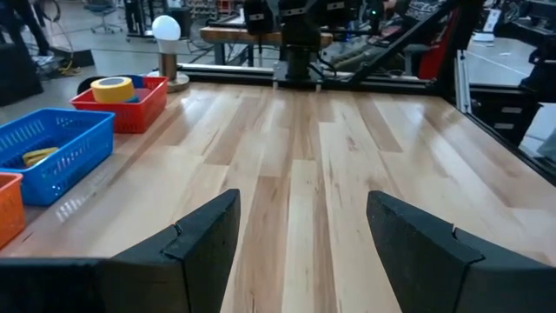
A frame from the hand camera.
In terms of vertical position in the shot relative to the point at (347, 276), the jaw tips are further up.
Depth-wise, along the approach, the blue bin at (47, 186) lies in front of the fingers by 17.8 centimetres.
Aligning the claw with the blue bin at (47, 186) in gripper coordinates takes 26.5 centimetres left and 7.6 centimetres down.
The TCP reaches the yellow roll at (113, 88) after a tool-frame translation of 27.5 centimetres left, 1.1 centimetres up and 35.6 centimetres forward.
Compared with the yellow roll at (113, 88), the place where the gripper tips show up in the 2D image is lower.
